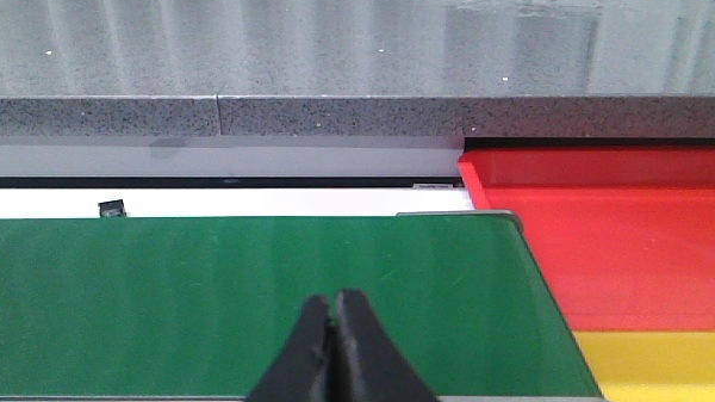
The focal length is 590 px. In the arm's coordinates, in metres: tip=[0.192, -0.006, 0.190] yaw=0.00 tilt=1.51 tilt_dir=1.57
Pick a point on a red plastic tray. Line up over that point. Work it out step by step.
Red plastic tray: pixel (617, 221)
Where the gripper would land: below the image
Offset right in the image ≈ 0.223 m
Offset up in the image ≈ 0.341 m
Image right, in the arm's axes = (cos(yaw), sin(yaw)) = (cos(0.00), sin(0.00)) = (1.000, 0.000)
Image up, in the arm's axes = (-sin(yaw), cos(yaw)) = (0.000, 1.000)
Move = offset right * image right + offset up * image up = 0.223 * (1.000, 0.000) + 0.341 * (0.000, 1.000) = (0.223, 0.341) m
New position = tip + move = (0.192, -0.006) + (0.223, 0.341) = (0.415, 0.335) m
Length of the move = sqrt(0.223^2 + 0.341^2) = 0.407 m
Lined up before the move (within 0.02 m)? 0.407 >= 0.02, so no
